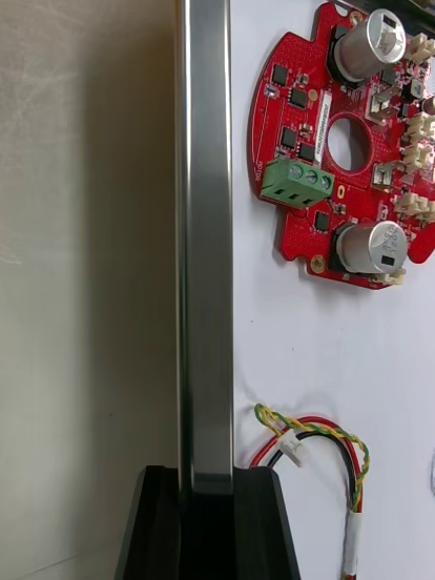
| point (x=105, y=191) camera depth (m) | 0.126 |
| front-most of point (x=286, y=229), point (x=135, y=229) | point (x=135, y=229) |
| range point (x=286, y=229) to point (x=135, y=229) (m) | 0.059 |
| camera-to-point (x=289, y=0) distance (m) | 0.155 |
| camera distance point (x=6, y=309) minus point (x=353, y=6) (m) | -0.053 |
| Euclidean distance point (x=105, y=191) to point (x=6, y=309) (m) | 0.045 |
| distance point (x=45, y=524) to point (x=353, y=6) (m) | 0.224 |
